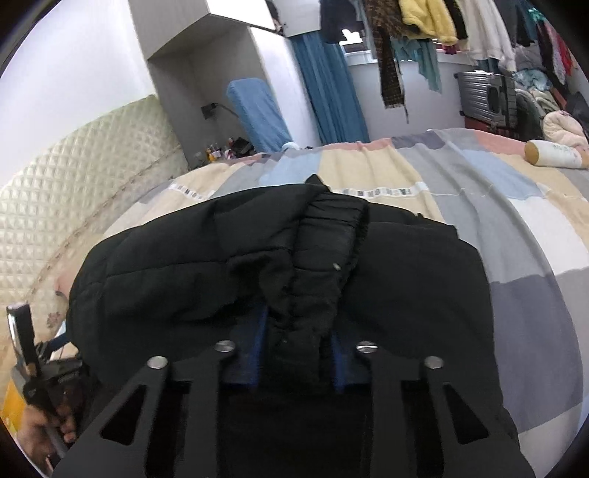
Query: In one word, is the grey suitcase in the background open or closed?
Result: Closed
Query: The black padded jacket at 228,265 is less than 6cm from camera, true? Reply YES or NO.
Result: NO
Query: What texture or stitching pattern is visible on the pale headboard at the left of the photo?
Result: Quilted diamond pattern
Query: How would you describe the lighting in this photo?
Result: The room is lit well enough for the bed and the objects on it to be seen clearly.
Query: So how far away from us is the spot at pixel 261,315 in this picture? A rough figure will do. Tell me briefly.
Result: 10cm from the camera.
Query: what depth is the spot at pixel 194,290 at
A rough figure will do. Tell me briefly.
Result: Maybe 12cm.
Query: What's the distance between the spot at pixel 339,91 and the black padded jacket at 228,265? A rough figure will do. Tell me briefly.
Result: The distance is about 193cm.
